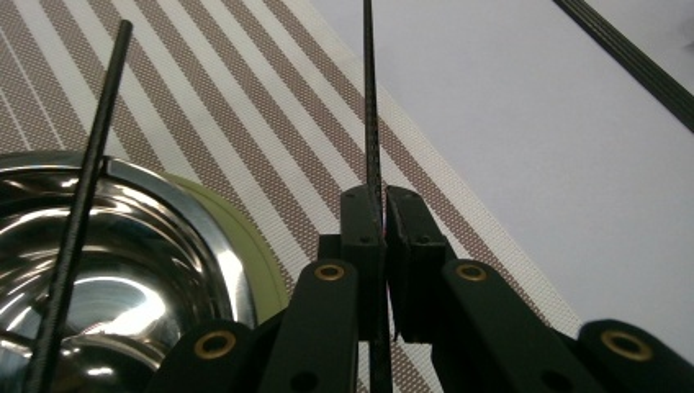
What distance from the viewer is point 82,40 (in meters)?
0.198

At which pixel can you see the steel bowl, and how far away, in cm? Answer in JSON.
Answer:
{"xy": [123, 271], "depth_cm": 14.8}

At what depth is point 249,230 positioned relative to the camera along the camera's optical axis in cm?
16.5

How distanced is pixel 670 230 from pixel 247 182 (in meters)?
0.241

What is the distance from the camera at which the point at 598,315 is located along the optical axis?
0.178 meters

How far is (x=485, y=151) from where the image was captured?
0.679 ft

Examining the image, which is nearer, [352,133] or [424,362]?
[424,362]

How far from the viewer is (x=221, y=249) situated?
4.50 inches

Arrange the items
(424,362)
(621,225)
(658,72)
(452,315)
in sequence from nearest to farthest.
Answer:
(452,315)
(424,362)
(621,225)
(658,72)

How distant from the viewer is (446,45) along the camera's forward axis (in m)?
0.235

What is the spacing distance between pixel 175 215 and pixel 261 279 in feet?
0.168

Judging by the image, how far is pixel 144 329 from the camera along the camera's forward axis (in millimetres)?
144

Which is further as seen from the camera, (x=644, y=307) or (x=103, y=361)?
(x=644, y=307)

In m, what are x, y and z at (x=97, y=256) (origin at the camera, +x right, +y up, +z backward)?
(-0.103, -0.025, -0.145)

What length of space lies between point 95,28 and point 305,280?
0.222 meters

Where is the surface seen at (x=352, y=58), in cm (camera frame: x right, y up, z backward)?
(0.3, 8.6, -21.9)

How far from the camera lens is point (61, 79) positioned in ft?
0.615

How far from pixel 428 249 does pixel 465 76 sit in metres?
0.185
